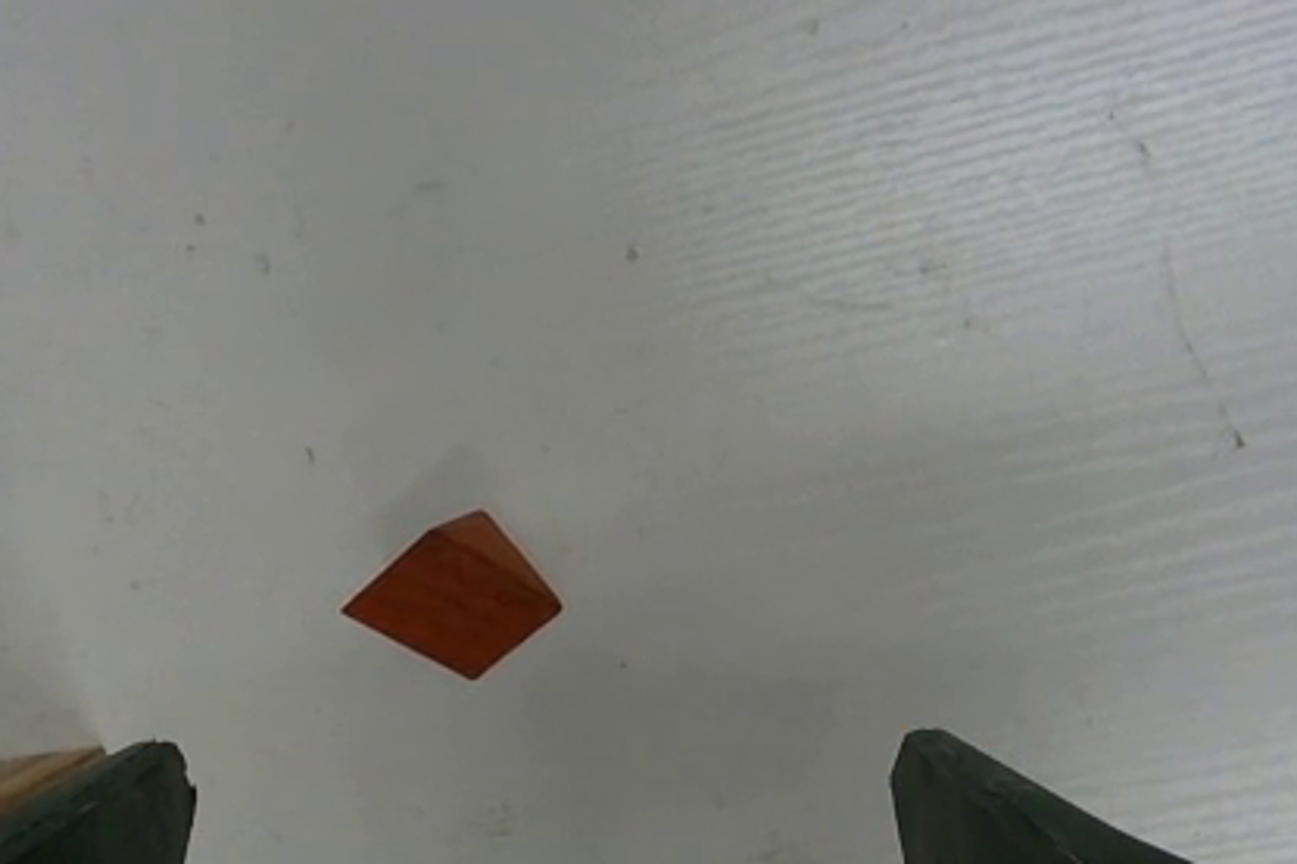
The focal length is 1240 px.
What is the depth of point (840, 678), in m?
0.263
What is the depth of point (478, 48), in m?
0.255
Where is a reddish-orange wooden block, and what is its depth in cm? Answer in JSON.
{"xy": [462, 594], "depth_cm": 26.4}
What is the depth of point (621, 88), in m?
0.250
